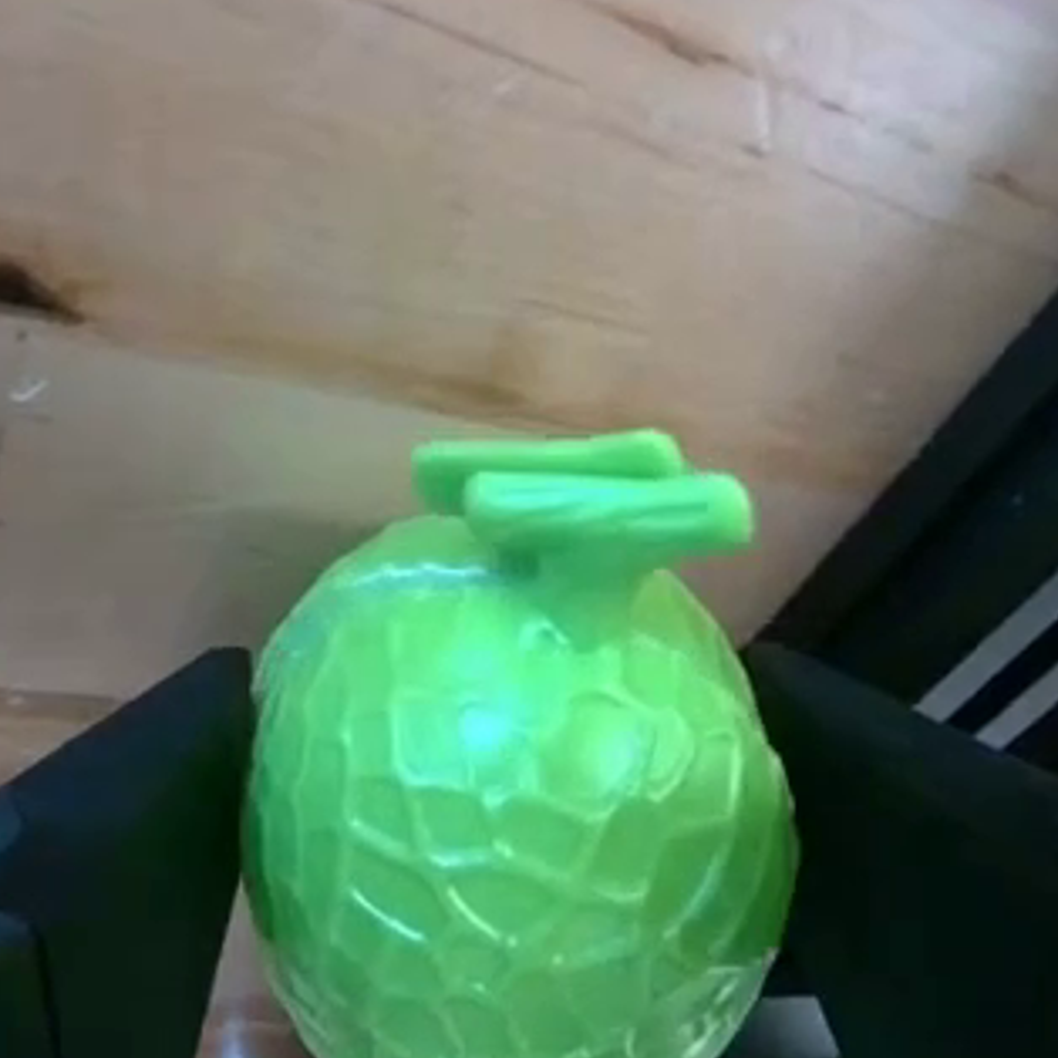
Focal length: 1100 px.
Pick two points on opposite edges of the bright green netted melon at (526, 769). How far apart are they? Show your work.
Actual span ~ 4.3 cm
Opposite edges: (251, 769), (783, 769)
Span in pixels = 783 - 251 = 532 px
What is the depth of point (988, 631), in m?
0.106
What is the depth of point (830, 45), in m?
0.081
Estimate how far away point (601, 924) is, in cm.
7.8
